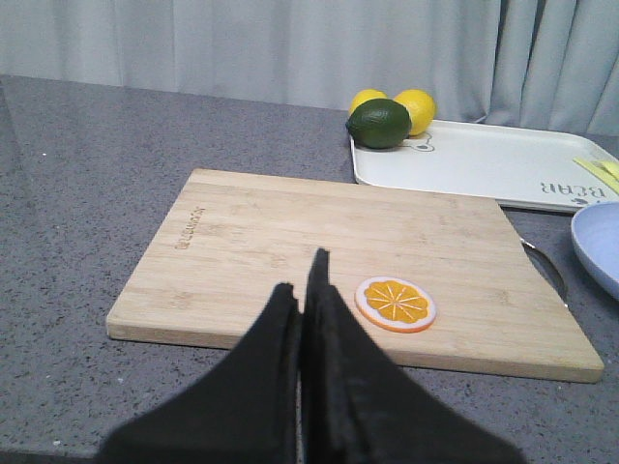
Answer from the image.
Camera-wise, the spot at 111,43 or the spot at 171,285, which is closer? Answer: Should be the spot at 171,285.
What's the distance from my viewpoint to the spot at 603,384? (Unit: cm) Answer: Close to 32.2 cm.
please estimate depth for the spot at 36,54
(Unit: cm) Answer: Roughly 78.3 cm.
Which one is farther, camera-wise: the spot at 286,72 or the spot at 154,304? Answer: The farther one is the spot at 286,72.
Give me the range from the camera to the spot at 559,113. (Unit: cm) Answer: Roughly 80.7 cm from the viewpoint.
How far is the spot at 36,54 to the spot at 603,384? (Unit: cm) Answer: My estimate is 87.7 cm.
Let me check the distance from the spot at 286,72 to the spot at 171,285. (Unit: cm) Answer: Best guess: 52.9 cm.
